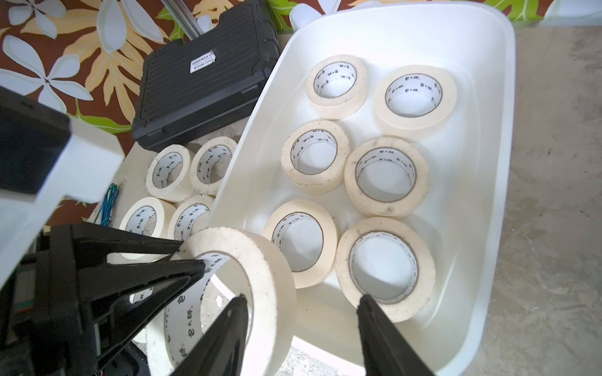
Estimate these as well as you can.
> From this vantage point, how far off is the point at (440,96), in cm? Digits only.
32
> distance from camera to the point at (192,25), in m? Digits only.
0.67
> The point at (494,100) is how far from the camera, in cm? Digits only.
26
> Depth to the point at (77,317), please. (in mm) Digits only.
105
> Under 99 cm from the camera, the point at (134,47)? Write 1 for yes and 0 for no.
1
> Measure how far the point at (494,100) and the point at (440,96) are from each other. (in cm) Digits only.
7
